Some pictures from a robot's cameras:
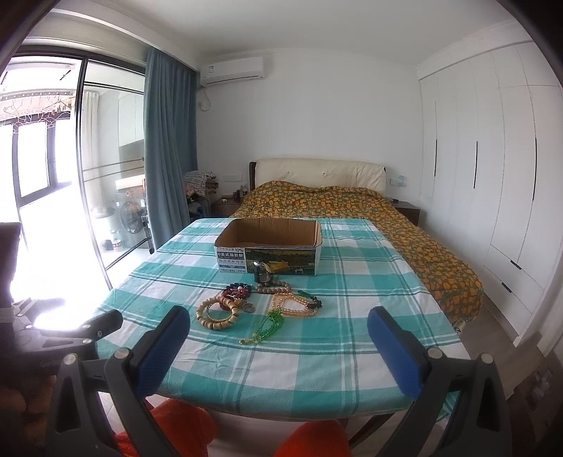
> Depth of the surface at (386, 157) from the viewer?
2.48 m.
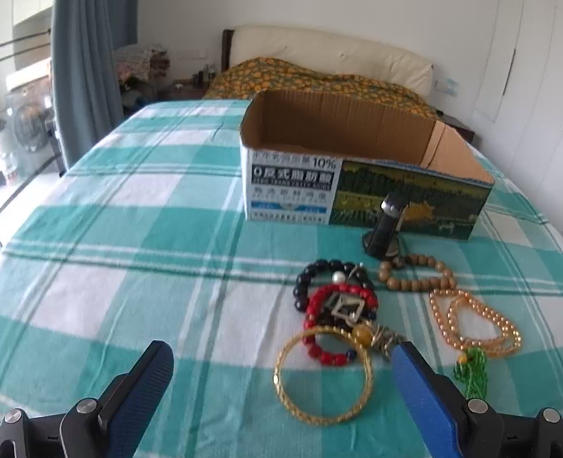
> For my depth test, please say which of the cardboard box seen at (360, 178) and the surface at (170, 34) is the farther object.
The surface at (170, 34).
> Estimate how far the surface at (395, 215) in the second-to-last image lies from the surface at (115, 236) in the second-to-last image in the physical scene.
3.62 m.
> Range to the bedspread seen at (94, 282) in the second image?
0.22 m.
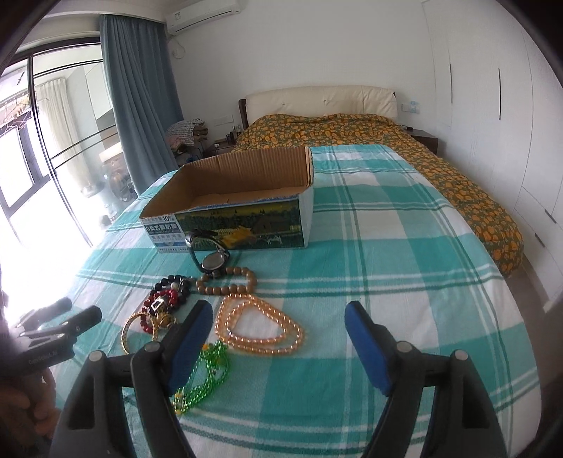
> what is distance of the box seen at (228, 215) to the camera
0.29 m.
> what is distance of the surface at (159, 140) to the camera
1.64 m.
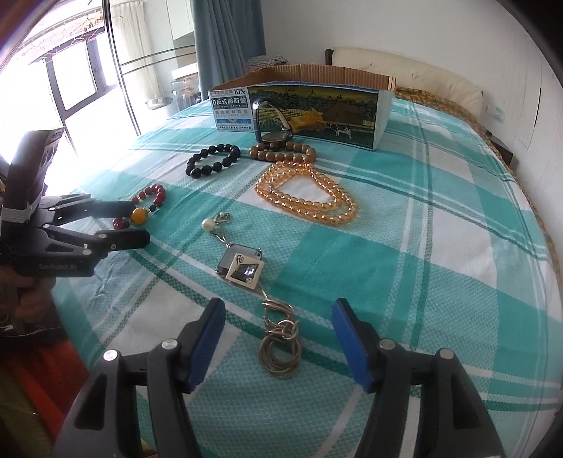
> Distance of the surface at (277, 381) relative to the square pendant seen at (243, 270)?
0.07 m.
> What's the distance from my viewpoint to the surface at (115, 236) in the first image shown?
2.51 m.
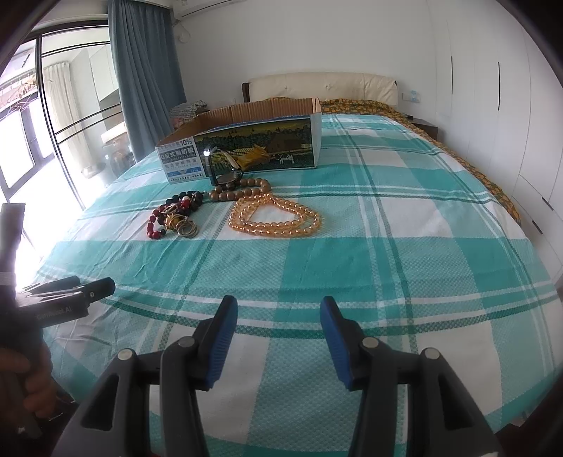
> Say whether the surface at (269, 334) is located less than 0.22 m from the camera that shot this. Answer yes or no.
Yes.
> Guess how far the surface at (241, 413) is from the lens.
0.10 m.
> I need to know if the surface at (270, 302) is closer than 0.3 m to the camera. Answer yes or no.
Yes.
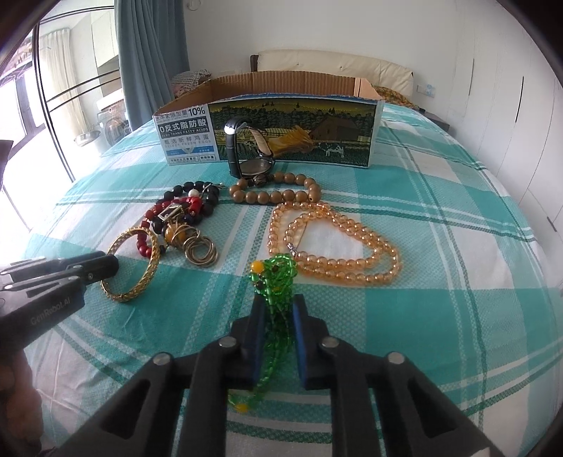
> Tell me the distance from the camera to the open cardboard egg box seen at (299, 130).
0.21 m.
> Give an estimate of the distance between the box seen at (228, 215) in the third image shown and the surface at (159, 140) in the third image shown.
1.94 m.
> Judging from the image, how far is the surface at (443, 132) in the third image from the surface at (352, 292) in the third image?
2.82 m.
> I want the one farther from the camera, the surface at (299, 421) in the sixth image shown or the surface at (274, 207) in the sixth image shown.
The surface at (274, 207) in the sixth image shown.
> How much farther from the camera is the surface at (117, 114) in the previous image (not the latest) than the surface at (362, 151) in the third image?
0.78 m.
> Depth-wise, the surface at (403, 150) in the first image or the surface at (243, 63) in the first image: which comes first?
The surface at (243, 63) in the first image.
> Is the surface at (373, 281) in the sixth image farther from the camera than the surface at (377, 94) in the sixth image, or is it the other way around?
The surface at (377, 94) in the sixth image.
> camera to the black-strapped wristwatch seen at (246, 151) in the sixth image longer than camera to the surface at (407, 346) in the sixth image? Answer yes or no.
Yes.
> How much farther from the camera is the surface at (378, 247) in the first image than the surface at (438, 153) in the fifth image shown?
0.39 m.
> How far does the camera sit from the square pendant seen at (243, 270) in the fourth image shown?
0.14 m.
